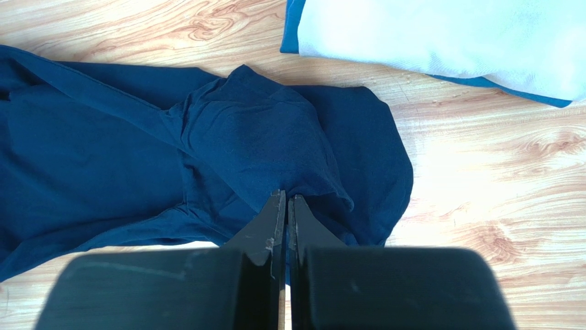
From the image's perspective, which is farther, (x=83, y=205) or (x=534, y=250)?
(x=83, y=205)

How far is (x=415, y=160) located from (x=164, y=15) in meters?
0.277

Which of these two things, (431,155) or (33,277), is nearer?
(431,155)

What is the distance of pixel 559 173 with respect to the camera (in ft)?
0.864

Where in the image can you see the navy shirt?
[261,137]

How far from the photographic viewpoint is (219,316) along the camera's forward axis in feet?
0.103

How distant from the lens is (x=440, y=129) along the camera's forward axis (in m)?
0.270

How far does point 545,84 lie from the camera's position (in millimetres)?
208

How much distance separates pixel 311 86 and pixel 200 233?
185 millimetres

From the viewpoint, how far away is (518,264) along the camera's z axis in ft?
0.932

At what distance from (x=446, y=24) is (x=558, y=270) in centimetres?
26.1

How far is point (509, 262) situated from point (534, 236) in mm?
33

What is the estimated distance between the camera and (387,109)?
0.264 metres

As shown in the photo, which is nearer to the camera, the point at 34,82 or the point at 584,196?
the point at 584,196

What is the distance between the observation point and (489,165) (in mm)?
270

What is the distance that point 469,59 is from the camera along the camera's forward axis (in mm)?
200

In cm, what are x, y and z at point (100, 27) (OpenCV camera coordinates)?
(-18.9, -13.7, 29.3)

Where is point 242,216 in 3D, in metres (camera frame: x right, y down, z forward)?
(-0.048, 0.054, 0.302)
